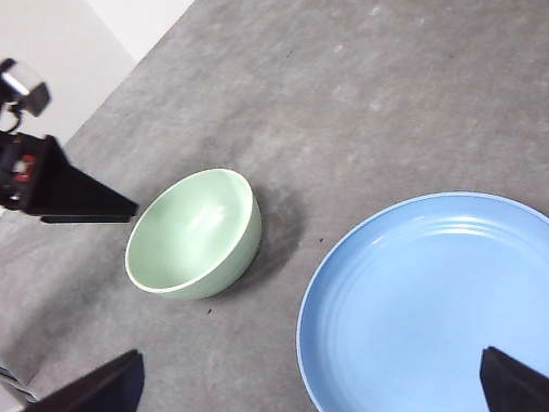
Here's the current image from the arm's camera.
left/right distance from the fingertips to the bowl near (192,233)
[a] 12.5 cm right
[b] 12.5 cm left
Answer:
b
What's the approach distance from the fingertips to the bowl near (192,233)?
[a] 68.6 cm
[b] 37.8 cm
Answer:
b
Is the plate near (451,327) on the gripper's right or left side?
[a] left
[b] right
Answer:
b
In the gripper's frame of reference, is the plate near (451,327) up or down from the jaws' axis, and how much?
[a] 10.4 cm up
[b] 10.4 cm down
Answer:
b
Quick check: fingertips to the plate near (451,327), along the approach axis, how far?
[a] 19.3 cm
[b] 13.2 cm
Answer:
a
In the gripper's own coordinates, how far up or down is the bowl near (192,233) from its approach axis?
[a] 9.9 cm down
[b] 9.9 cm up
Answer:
a
